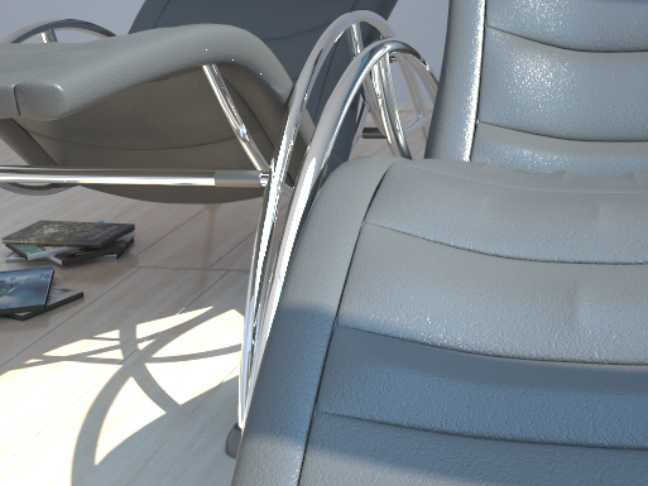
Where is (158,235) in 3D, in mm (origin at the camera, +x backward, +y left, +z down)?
(-3291, 482, -23)

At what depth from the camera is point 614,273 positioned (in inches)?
49.5

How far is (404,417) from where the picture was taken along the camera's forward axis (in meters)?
1.12

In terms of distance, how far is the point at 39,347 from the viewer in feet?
8.11

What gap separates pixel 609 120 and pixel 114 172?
935 mm

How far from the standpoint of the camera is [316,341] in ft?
3.94

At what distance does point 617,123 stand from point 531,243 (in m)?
0.83

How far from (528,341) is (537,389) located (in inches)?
3.4

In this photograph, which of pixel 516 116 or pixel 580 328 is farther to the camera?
pixel 516 116

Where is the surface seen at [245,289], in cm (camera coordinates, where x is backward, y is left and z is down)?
(-276, 19, 11)

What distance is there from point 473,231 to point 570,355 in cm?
23

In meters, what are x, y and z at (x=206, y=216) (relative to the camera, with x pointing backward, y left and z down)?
(-3.47, 0.36, -0.08)

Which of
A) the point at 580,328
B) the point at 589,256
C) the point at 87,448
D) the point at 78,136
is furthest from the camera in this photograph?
the point at 78,136

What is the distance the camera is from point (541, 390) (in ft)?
3.66

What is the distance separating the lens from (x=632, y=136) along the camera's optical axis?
2058 millimetres

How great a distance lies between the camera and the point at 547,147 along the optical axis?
2.07m

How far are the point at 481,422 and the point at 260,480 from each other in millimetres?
224

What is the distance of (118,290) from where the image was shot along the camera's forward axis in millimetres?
2816

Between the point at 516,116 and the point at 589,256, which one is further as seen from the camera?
the point at 516,116

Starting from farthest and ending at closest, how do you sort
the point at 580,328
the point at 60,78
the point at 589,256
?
the point at 60,78, the point at 589,256, the point at 580,328

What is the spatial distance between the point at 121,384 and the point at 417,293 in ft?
3.73

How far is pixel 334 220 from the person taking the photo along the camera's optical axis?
53.9 inches

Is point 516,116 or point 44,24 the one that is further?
point 44,24
